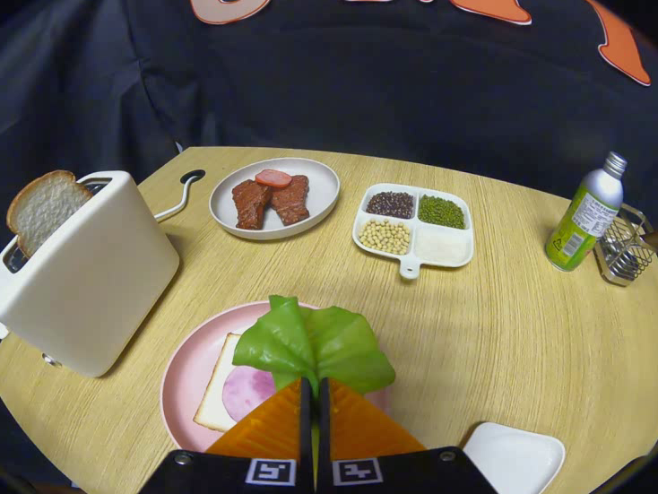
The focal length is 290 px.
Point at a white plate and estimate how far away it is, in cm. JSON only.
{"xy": [294, 166], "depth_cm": 49.3}
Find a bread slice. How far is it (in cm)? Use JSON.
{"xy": [214, 419], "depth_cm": 20.1}
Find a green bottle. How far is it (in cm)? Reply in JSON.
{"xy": [561, 251], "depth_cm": 28.9}
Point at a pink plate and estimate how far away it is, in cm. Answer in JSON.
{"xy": [194, 356], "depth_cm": 25.9}
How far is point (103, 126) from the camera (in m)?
0.625
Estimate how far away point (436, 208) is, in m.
0.390
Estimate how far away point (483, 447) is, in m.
0.178
